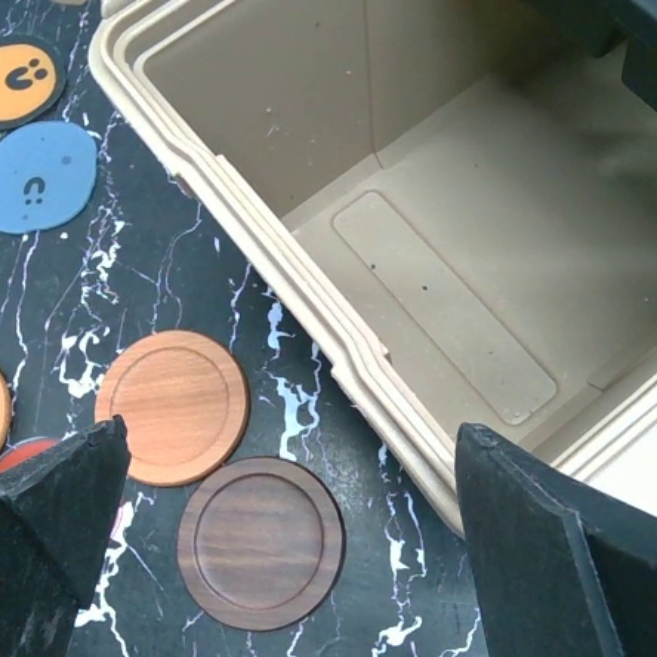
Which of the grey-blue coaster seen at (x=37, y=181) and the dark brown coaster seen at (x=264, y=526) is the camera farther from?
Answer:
grey-blue coaster
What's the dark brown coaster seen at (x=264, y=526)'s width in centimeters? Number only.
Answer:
8.8
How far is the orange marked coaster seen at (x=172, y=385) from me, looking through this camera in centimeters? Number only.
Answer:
36.8
